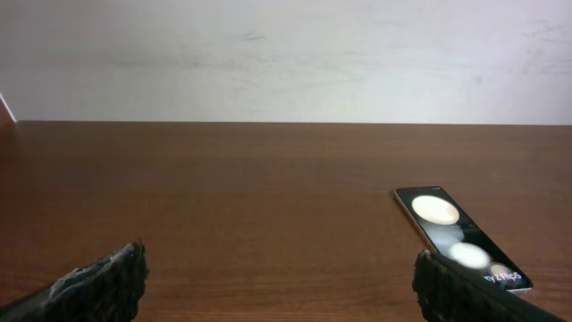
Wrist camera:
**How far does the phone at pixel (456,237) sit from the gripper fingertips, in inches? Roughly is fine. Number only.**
12

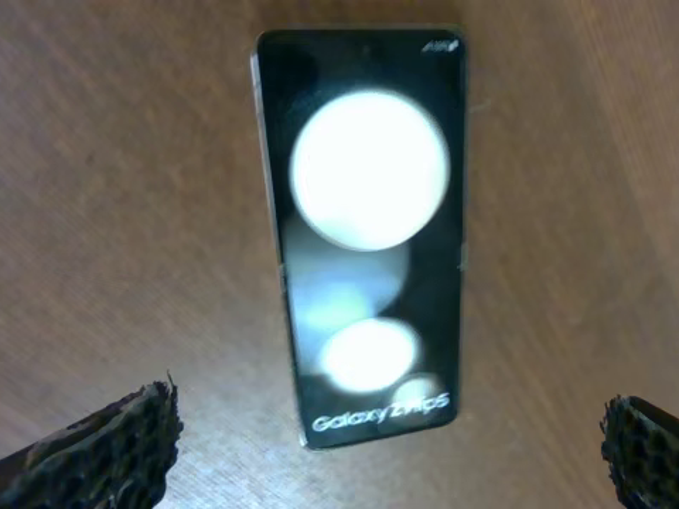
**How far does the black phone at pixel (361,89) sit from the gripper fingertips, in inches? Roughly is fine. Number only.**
4

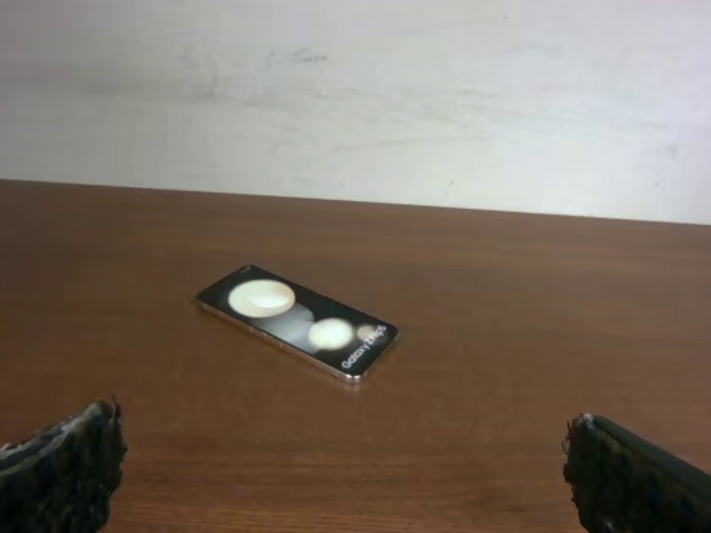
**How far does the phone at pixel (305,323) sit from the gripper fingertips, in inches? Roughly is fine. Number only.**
12

